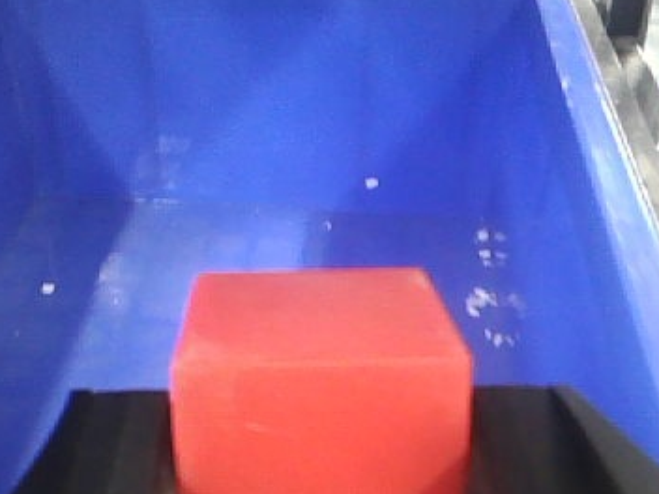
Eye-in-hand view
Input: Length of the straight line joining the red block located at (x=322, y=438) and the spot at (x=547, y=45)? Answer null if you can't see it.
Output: 39.7 centimetres
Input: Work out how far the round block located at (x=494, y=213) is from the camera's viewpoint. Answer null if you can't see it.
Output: null
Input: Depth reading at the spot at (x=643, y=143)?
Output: 70.6 centimetres
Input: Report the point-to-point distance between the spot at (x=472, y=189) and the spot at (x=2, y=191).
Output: 29.6 centimetres
